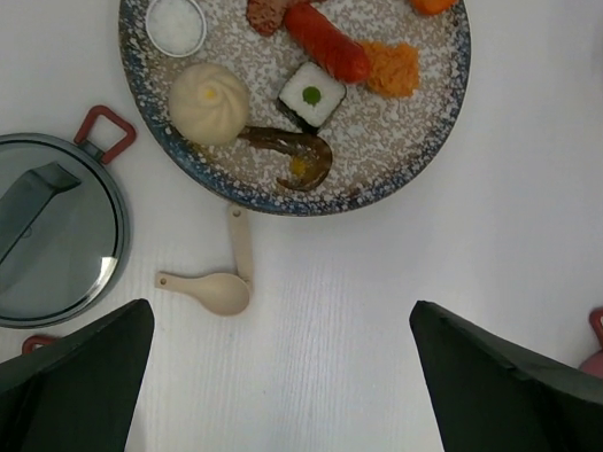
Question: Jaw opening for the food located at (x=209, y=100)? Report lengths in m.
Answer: about 0.057 m

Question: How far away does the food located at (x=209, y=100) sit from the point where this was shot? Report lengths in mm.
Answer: about 315 mm

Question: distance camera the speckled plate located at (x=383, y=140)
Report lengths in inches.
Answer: about 14.5 in

